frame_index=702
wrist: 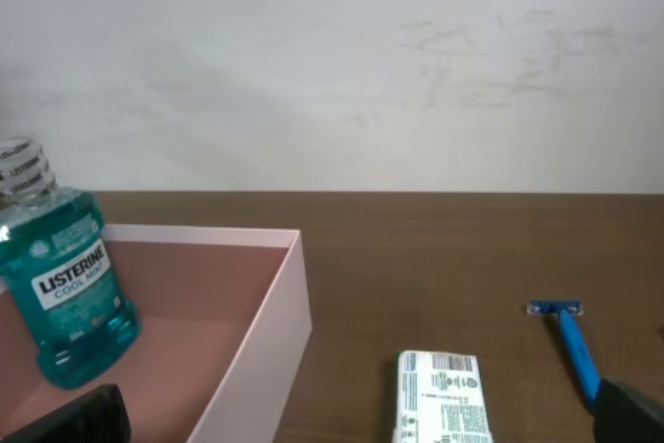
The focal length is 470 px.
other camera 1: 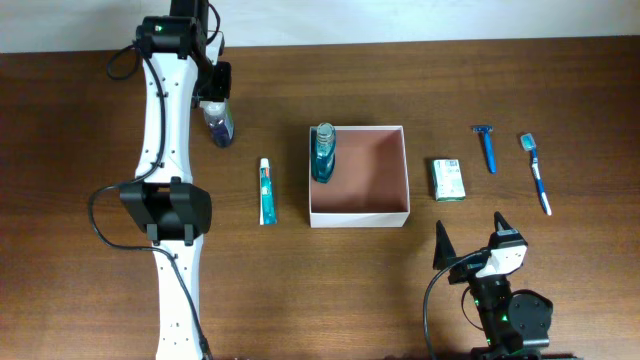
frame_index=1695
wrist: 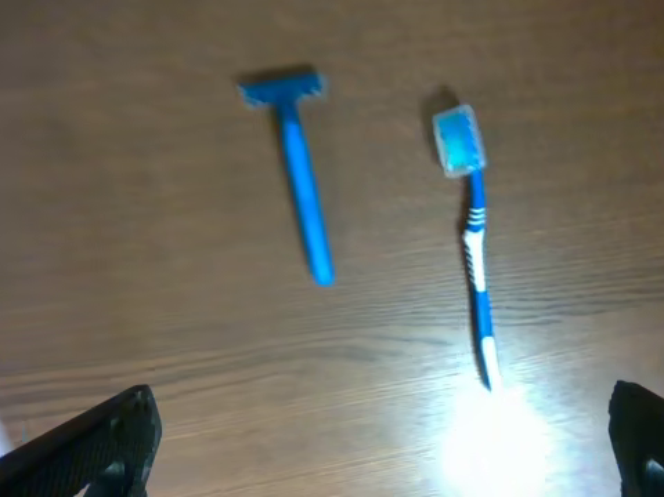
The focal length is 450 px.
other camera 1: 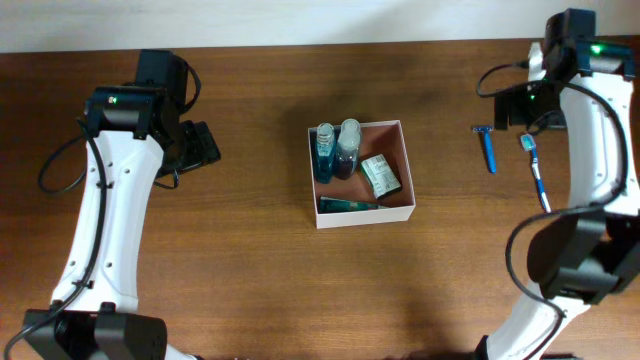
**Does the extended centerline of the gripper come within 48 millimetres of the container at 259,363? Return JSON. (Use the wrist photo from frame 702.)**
{"answer": false}

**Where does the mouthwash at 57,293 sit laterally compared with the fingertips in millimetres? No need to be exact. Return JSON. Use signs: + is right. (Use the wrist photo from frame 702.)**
{"right_mm": -191}

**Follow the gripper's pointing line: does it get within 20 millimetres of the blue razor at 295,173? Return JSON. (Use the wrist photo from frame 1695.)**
{"answer": false}

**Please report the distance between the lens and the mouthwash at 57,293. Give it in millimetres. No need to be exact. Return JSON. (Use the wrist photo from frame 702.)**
{"answer_mm": 300}

